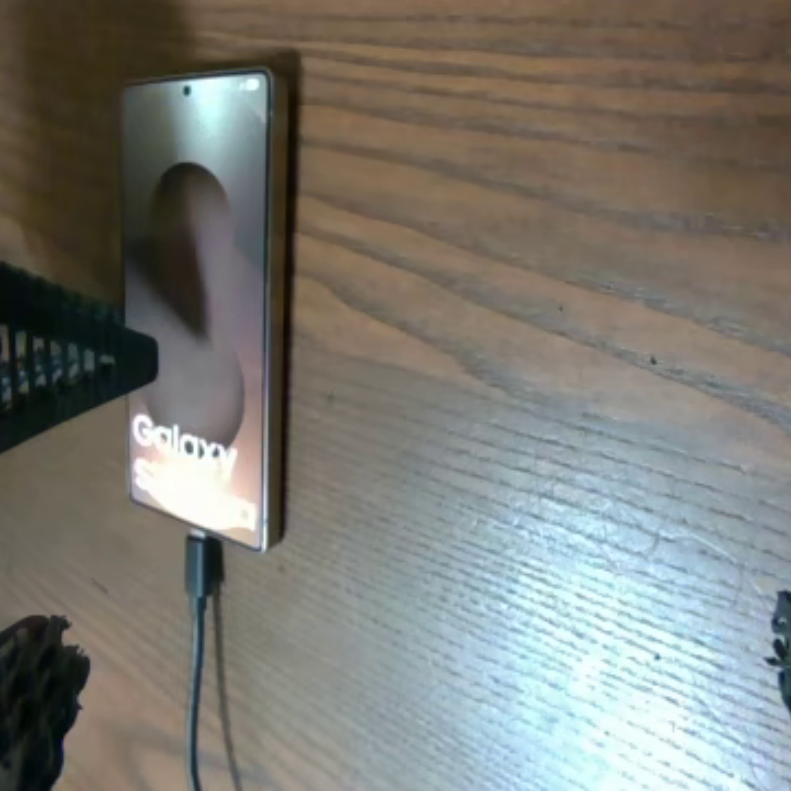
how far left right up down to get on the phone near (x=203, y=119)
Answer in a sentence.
I'd say 6.6 cm to the left and 5.6 cm up.
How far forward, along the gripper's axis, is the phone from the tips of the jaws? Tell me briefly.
Still 17.8 cm.
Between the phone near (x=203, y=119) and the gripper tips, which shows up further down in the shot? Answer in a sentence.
The gripper tips are further down in the shot.
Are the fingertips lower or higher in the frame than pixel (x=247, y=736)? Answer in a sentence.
In the frame, the fingertips appear higher than pixel (x=247, y=736).
